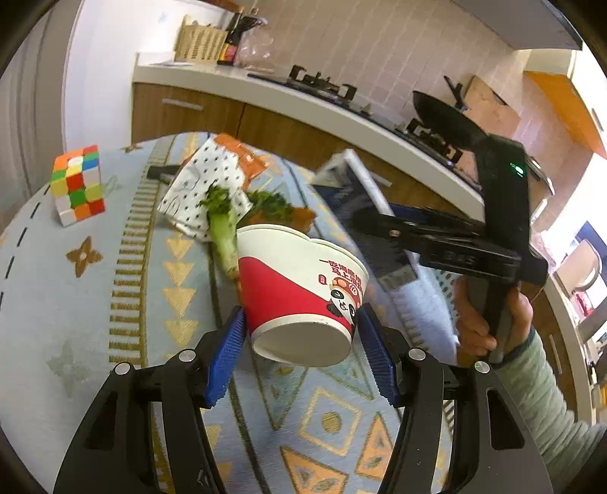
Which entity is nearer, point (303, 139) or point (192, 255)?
point (192, 255)

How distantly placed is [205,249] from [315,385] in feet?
0.501

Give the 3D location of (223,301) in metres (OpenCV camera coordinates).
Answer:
(-0.065, 0.040, 0.179)

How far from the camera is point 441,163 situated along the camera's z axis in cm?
48.0

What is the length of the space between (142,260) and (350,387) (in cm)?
20.7

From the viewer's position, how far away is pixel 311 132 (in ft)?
1.470

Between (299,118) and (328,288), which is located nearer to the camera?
(328,288)

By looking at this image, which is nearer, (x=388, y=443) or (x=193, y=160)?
(x=388, y=443)

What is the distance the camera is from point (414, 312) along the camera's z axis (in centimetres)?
26.0

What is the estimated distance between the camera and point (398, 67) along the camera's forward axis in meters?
0.684

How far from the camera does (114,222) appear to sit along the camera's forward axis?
173mm

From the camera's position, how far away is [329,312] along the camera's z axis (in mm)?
99

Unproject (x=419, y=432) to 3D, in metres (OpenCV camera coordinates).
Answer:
(0.030, 0.047, 0.041)

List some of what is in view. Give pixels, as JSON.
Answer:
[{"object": "worktop", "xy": [57, 304]}]

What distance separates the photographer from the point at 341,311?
10.4cm

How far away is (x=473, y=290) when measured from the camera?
16.0 centimetres

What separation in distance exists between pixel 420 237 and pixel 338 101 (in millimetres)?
584

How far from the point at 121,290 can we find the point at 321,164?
0.455 metres
